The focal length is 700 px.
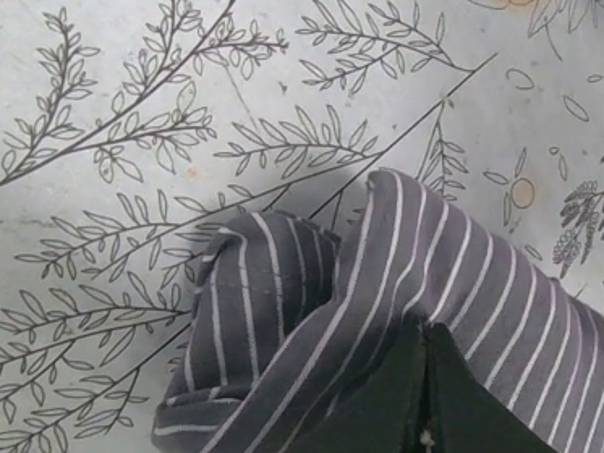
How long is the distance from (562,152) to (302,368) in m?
0.123

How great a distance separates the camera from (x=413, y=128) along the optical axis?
0.604 ft

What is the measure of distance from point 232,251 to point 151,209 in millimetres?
19

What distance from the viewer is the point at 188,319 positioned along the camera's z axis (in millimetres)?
162

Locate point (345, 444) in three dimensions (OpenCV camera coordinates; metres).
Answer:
(0.005, 0.026, 0.083)

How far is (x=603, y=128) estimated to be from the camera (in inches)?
8.47

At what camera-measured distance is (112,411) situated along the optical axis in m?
0.155

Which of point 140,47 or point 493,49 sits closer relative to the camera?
point 140,47

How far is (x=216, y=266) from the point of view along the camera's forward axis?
0.519 feet

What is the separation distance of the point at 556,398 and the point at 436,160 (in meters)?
0.072

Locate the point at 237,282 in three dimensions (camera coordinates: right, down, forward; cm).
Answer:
(-1.3, 1.2, 15.0)

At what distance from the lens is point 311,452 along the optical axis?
0.267 feet

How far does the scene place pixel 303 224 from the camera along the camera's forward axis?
0.160 metres

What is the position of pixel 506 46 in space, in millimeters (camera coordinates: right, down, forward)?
(59, -53, 196)

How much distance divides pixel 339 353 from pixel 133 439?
0.180 ft

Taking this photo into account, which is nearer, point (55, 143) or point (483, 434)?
point (483, 434)

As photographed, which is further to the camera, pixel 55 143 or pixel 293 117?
pixel 293 117

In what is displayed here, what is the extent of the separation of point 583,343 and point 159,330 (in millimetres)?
97

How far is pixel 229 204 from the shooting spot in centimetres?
16.5

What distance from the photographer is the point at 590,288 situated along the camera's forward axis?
215mm

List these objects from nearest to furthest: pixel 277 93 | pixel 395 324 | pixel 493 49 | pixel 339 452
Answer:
pixel 339 452 < pixel 395 324 < pixel 277 93 < pixel 493 49

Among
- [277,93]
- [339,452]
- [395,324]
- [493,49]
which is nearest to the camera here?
[339,452]

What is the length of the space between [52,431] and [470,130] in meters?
0.126
